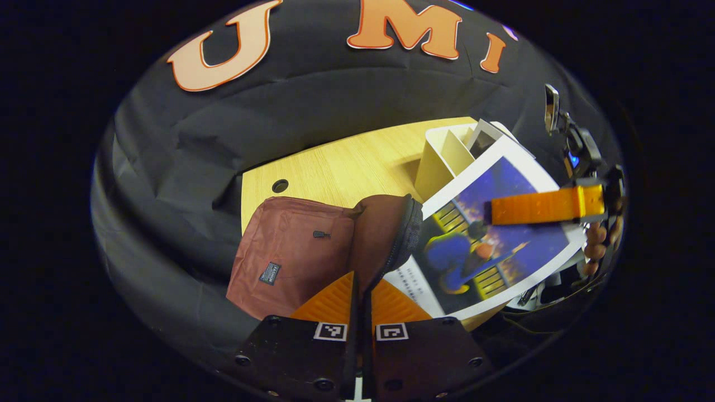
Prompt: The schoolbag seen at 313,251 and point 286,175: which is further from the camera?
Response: point 286,175

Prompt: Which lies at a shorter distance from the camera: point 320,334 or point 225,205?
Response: point 320,334

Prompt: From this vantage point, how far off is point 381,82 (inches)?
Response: 16.0

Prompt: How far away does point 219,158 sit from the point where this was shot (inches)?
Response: 16.5

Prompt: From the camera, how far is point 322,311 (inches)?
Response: 3.2

